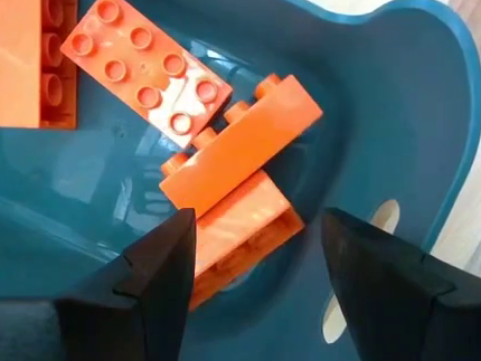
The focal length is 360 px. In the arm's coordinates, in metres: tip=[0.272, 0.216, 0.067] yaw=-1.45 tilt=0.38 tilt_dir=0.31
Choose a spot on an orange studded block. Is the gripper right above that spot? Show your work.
Orange studded block: pixel (205, 176)
Going straight down, the gripper lands at: (257, 215)
Error right in the picture ≈ -0.019 m
Error up in the picture ≈ 0.015 m
Picture right, in the arm's axes = (cos(yaw), sin(yaw)) = (cos(-1.45), sin(-1.45)) = (0.121, -0.993)
Picture up, in the arm's axes = (-sin(yaw), cos(yaw)) = (0.993, 0.121)
Move = error right · picture right + error up · picture up = -0.019 · (0.121, -0.993) + 0.015 · (0.993, 0.121) = (0.013, 0.021) m
New position = tip + move = (0.272, 0.216) + (0.013, 0.021) = (0.285, 0.237) m
Distance to move = √(0.013² + 0.021²) = 0.025 m
Lined up (within 0.02 m)? 0.025 ≥ 0.02, so no
